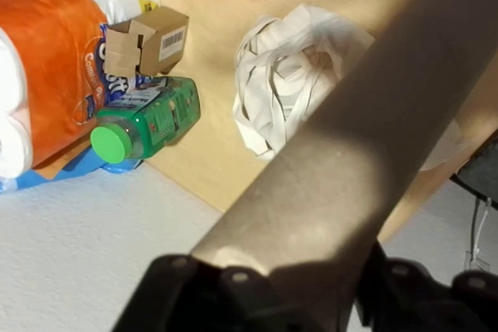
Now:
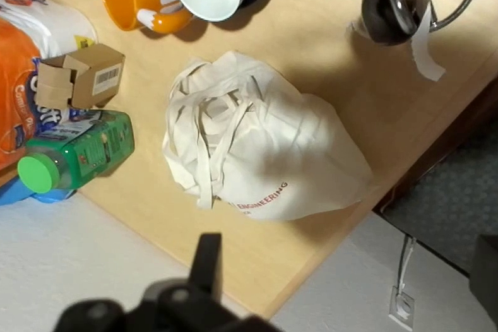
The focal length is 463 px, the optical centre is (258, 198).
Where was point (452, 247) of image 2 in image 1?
out of view
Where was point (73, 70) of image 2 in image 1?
[140, 35]
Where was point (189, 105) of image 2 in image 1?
[260, 65]
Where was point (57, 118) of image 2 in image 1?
[124, 86]
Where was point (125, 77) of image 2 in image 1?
[189, 41]
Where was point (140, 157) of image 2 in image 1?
[206, 124]
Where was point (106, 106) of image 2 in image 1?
[171, 73]
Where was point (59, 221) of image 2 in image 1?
[129, 191]
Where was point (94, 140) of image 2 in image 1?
[163, 107]
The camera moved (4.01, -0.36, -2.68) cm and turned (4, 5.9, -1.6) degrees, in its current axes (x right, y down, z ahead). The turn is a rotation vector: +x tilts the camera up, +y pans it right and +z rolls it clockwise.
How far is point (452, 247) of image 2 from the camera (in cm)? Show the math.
In image 1: out of view, so can't triangulate
Estimated depth ≈ 107.3 cm
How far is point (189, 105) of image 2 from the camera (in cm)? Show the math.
In image 1: (260, 65)
Lens distortion: small
Without the rotation = (260, 65) rotated by (-4, -5.9, 1.6) degrees = (216, 98)
Shift in x = 216 − 189 = 27 px
Pixels from centre = 216 − 258 = -42 px
Depth = (focal length × move right − pixels from centre × move ahead) ÷ shift = (463 × 4.01 − (-42) × (-2.68)) ÷ 27 = (1856.63 − 112.56) ÷ 27 = 1744.07 ÷ 27 = 64.6 cm
